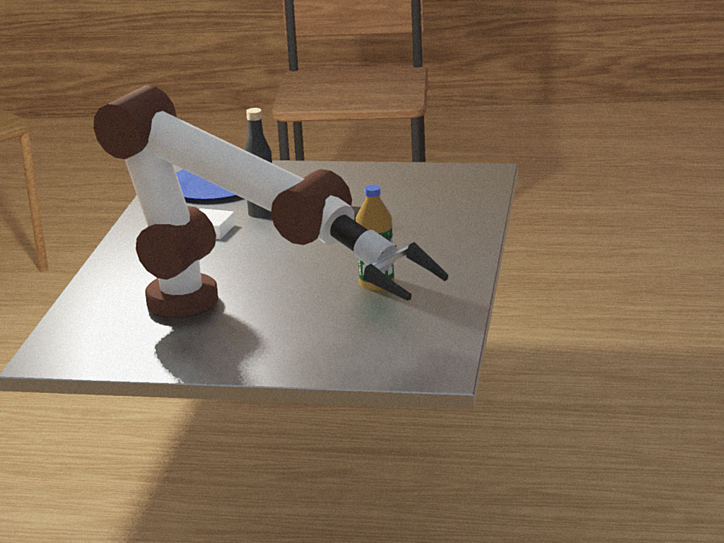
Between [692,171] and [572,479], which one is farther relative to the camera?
[692,171]

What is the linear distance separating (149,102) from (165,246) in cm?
26.3

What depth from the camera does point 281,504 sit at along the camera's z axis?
3.389 metres

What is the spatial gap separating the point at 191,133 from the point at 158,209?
15.6 cm

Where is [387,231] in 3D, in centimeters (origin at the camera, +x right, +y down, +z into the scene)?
(4.7, -7.5, 290.7)

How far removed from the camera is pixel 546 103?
5.742 m

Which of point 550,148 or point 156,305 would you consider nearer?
point 156,305

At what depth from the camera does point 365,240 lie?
8.840 feet

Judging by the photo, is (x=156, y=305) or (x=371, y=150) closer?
(x=156, y=305)

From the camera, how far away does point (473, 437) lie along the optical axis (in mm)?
3608

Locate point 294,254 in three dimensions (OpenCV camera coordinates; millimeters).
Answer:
(-136, -35, 3119)

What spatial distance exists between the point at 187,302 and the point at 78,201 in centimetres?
231.5

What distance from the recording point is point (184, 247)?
111.23 inches

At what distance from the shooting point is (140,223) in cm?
330.6

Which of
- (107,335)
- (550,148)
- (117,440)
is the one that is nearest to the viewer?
(107,335)

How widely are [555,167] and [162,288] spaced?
2505 mm

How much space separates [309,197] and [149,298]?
1.283ft

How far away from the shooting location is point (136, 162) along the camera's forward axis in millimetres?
2804

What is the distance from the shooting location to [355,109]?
436.6 centimetres

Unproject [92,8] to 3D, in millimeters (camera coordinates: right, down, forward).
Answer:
(-988, -964, 5681)

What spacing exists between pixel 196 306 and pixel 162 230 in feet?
0.536

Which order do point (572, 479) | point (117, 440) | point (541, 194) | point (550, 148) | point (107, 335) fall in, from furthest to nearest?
point (550, 148), point (541, 194), point (117, 440), point (572, 479), point (107, 335)

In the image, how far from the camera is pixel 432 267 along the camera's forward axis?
268.4 cm
